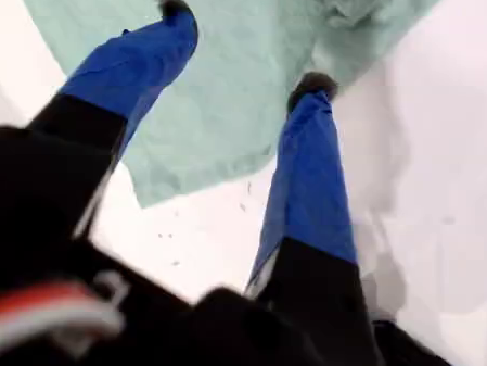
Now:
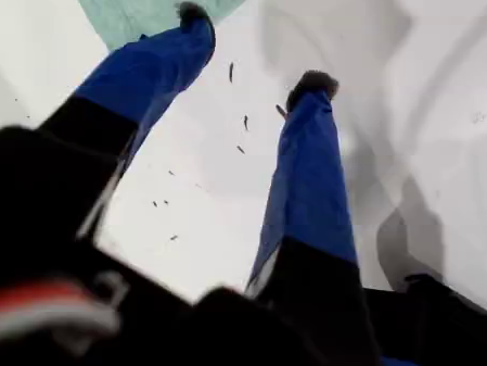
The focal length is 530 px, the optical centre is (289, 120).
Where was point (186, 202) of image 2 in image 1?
[185, 240]
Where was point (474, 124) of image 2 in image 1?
[443, 222]
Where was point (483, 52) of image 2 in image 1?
[458, 171]
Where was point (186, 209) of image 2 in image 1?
[184, 245]
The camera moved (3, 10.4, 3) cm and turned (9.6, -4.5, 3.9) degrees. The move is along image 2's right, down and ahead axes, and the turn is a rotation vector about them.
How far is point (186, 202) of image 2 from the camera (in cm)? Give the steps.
Match in image 1: (185, 240)
Lens distortion: small
Corrected for the turn = (185, 240) rotated by (-9.6, 4.5, -3.9) degrees = (235, 342)
Parallax in y = 342 - 202 = 140 px
Pixels from centre = 342 - 120 = 222 px
Depth = (focal length * move down - pixels from centre * move ahead) / parallax = (530 * 10.4 - 222 * 3) / 140 = (5512 - 666) / 140 = 4846 / 140 = 34.6 cm
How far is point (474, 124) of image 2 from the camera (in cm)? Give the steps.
Match in image 1: (443, 222)
Lens distortion: small
Corrected for the turn = (443, 222) rotated by (-9.6, 4.5, -3.9) degrees = (508, 309)
Parallax in y = 309 - 124 = 185 px
Pixels from centre = 309 - 120 = 189 px
Depth = (focal length * move down - pixels from centre * move ahead) / parallax = (530 * 10.4 - 189 * 3) / 185 = (5512 - 567) / 185 = 4945 / 185 = 26.7 cm
